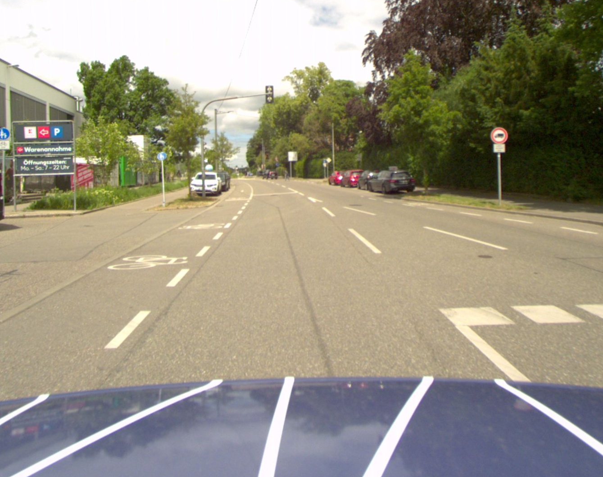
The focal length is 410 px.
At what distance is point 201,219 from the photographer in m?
15.2

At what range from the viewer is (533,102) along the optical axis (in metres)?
16.3

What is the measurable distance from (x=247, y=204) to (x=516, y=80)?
514 inches

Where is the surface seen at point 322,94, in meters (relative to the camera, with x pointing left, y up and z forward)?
(-3.50, 24.32, 66.54)

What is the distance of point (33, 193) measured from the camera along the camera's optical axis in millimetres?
24763

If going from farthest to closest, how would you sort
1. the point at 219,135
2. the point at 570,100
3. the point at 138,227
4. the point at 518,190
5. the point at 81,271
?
the point at 219,135, the point at 518,190, the point at 570,100, the point at 138,227, the point at 81,271

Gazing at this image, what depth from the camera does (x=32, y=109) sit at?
37.1 metres

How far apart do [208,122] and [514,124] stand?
14053 millimetres

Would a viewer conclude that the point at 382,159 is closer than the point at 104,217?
No

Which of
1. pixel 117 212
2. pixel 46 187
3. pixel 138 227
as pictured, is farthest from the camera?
pixel 46 187

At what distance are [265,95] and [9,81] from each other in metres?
25.6

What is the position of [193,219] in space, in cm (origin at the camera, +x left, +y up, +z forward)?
(392, 72, 1474)

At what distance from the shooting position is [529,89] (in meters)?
16.0

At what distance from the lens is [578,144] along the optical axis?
15.1m

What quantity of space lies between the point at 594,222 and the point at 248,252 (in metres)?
9.69

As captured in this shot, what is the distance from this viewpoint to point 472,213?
1511 cm

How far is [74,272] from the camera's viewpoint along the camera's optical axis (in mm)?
7249

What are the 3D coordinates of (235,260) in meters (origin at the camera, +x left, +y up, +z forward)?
(1.27, -0.38, 7.97)

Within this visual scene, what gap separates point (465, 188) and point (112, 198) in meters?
19.0

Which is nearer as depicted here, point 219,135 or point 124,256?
point 124,256

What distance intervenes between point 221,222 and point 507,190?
1379cm

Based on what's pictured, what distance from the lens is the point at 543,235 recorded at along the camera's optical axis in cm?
1005

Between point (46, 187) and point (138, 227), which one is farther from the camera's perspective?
point (46, 187)
